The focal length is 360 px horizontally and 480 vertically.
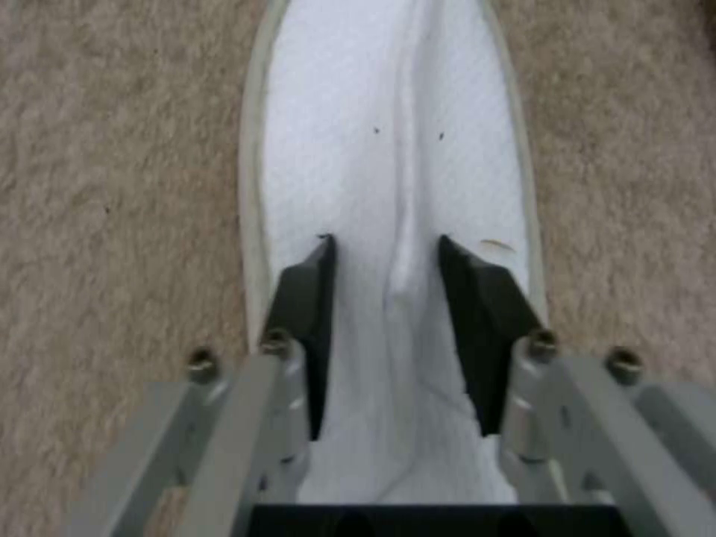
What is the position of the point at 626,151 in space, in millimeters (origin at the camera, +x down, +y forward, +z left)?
(-36, 143, -109)

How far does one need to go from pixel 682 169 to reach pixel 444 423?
0.407ft

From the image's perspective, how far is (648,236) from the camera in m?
0.14

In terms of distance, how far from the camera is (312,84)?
145 millimetres

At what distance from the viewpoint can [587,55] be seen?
0.499 feet

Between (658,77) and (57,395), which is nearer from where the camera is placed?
(57,395)

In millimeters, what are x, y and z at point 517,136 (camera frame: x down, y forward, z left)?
(-41, 145, -65)

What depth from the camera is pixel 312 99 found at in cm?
14.5

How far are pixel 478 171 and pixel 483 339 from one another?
0.222 feet

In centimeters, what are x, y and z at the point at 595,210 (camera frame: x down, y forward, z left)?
(-1.8, 14.0, -9.4)

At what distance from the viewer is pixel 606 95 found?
148 mm

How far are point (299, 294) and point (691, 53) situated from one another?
0.627 feet

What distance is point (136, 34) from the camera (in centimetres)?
13.8

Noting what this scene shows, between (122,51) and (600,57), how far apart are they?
0.643 feet

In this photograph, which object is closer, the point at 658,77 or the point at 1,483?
the point at 1,483

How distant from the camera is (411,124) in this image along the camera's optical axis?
139mm

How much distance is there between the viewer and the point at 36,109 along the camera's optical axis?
12.9 cm

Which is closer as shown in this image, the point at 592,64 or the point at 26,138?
the point at 26,138

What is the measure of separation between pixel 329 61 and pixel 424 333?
9.0 centimetres

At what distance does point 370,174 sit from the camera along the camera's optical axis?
0.14 meters
